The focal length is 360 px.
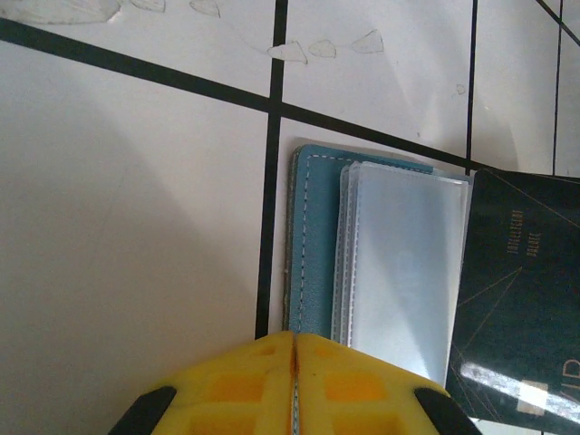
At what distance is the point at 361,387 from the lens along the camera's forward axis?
2.82 inches

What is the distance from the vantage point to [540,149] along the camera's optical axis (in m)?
0.199

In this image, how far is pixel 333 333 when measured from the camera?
99 millimetres

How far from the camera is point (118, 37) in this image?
2.81 inches

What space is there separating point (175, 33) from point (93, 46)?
0.018 metres

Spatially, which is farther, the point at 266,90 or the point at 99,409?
the point at 266,90

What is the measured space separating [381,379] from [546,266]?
86 mm

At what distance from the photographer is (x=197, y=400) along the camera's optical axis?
6.1 centimetres

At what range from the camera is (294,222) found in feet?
0.310

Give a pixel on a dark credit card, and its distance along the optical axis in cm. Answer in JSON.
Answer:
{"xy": [521, 290], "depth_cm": 12.0}

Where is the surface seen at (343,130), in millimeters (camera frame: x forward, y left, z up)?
(109, -17, 27)

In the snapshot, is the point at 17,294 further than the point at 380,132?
No

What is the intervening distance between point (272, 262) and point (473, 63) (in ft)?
0.425

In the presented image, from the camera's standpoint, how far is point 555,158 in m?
0.213

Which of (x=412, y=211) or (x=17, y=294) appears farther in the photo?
(x=412, y=211)

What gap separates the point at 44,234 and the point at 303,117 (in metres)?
0.067

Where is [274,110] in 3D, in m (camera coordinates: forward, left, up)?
(0.094, 0.004, 0.029)

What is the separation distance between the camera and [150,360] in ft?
0.251
